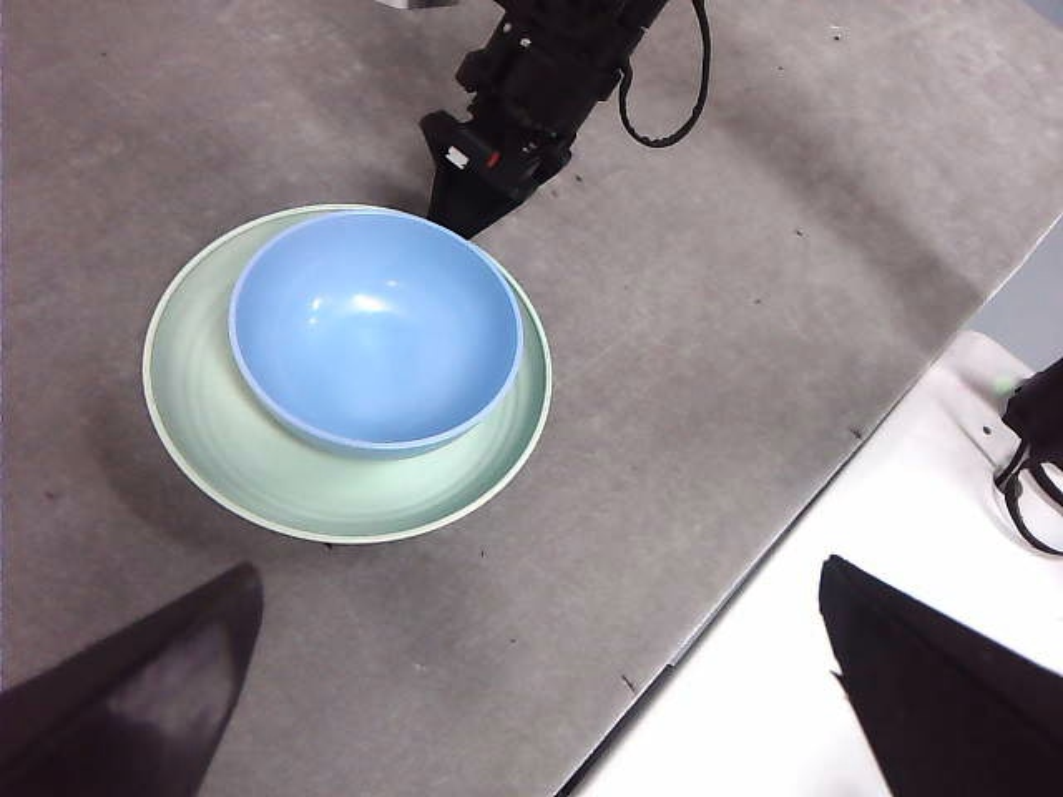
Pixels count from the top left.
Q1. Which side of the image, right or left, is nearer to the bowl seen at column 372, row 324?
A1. Left.

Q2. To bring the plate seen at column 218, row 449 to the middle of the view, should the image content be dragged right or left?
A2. Right.

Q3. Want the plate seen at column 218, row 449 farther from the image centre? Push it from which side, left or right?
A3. Right.

